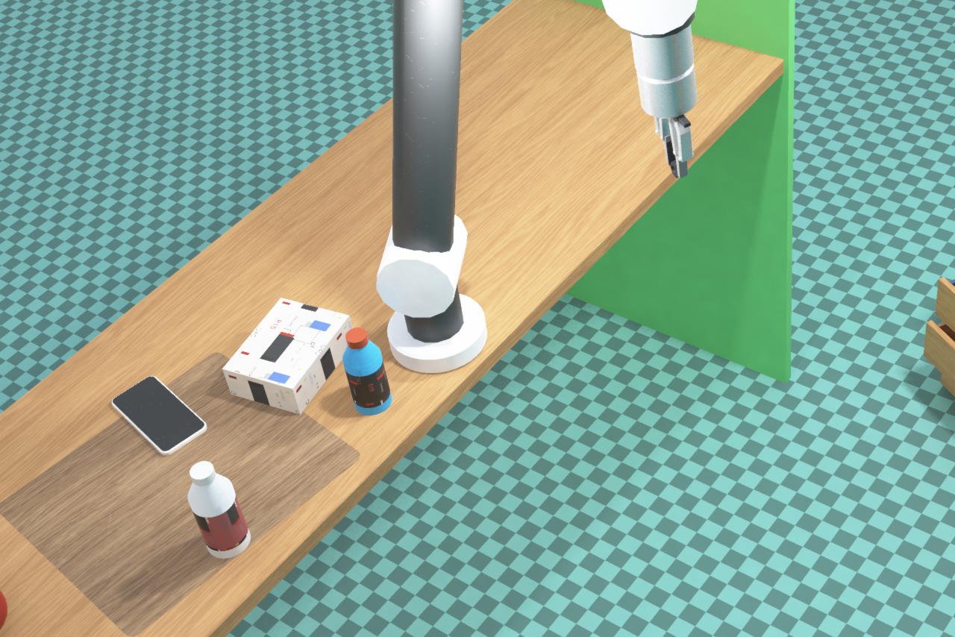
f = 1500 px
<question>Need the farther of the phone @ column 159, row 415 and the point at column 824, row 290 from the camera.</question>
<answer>point at column 824, row 290</answer>
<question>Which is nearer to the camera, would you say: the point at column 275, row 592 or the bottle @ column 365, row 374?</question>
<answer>bottle @ column 365, row 374</answer>
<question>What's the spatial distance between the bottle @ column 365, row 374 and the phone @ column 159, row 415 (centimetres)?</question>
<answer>33</answer>
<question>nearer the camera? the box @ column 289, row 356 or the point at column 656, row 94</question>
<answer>point at column 656, row 94</answer>
